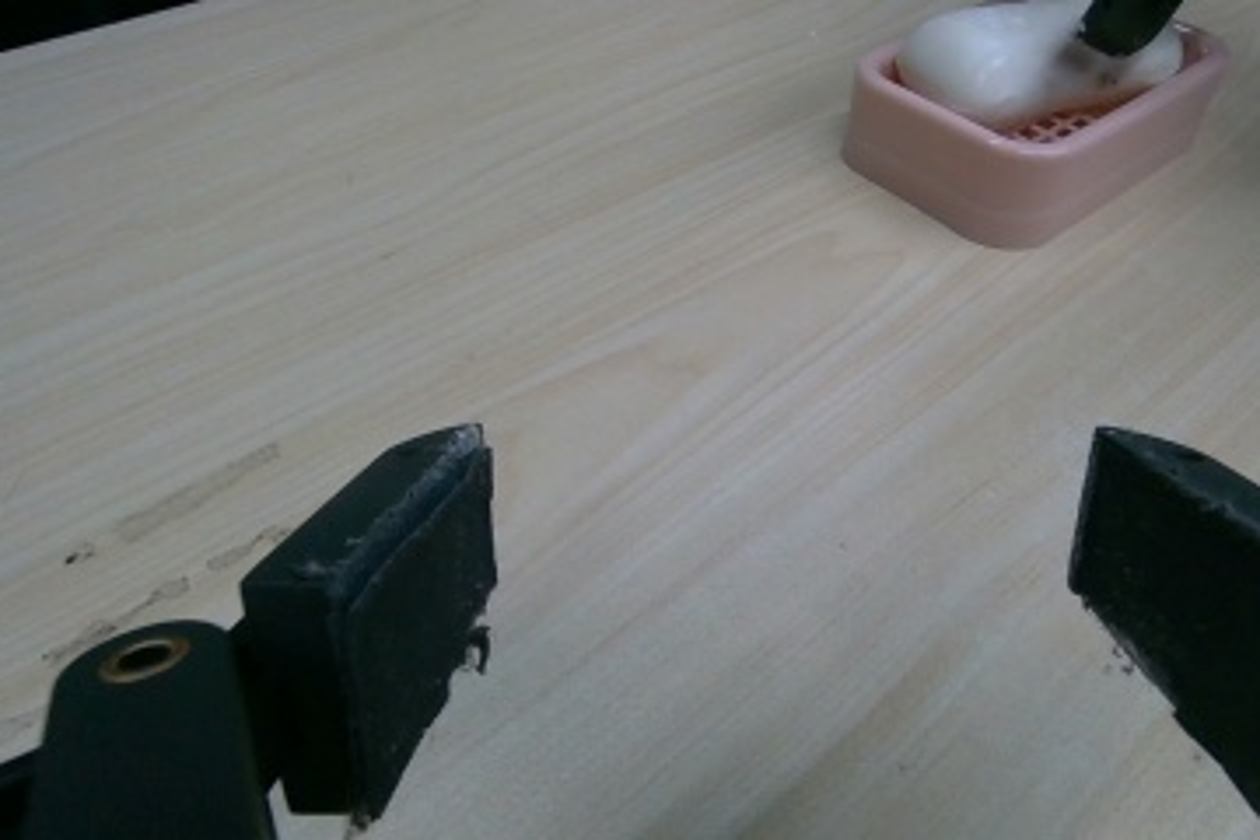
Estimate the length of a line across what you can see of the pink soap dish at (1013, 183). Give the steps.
True span ≈ 12.7 cm
Edge pixels: (844, 152), (1194, 130)
Span in pixels = sqrt((1194 - 844)^2 + (152 - 130)^2) = 351 px
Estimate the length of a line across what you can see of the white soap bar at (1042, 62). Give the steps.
True span ≈ 9.4 cm
Edge pixels: (901, 74), (1181, 52)
Span in pixels = sqrt((1181 - 901)^2 + (74 - 52)^2) = 281 px
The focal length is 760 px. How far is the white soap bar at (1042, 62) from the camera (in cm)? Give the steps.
Distance from the camera = focal length * true span / span in pixels = 760 * 9.4 / 281 = 25.4 cm
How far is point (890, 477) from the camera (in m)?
0.19
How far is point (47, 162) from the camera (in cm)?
28.1
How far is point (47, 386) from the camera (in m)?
0.21
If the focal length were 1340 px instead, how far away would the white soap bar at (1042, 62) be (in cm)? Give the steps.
Distance from the camera = focal length * true span / span in pixels = 1340 * 9.4 / 281 = 44.8 cm
